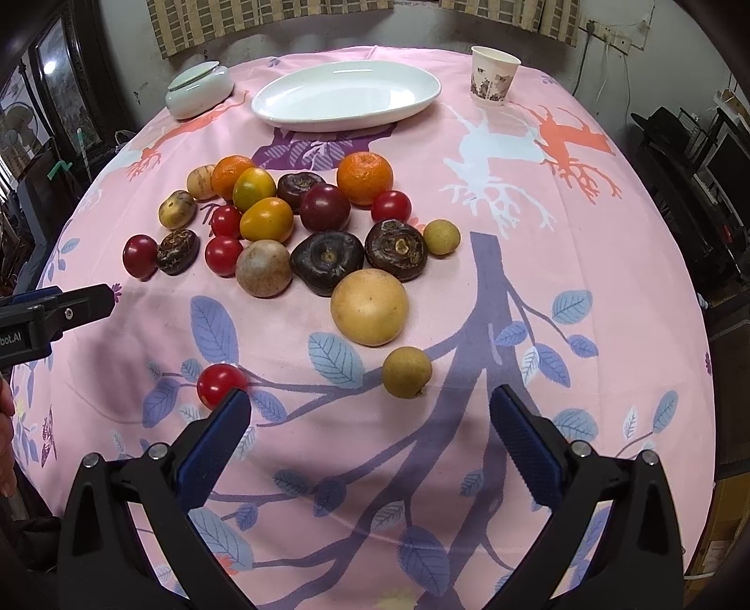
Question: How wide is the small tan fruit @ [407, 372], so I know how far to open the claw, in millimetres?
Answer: 27 mm

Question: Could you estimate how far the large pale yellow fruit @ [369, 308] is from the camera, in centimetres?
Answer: 15.8 cm

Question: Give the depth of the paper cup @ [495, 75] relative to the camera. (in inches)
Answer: 10.6 in

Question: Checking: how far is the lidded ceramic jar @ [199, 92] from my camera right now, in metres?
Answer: 0.329 m

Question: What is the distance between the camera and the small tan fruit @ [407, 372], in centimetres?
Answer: 15.0 cm

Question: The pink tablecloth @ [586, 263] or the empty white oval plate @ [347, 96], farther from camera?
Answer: The empty white oval plate

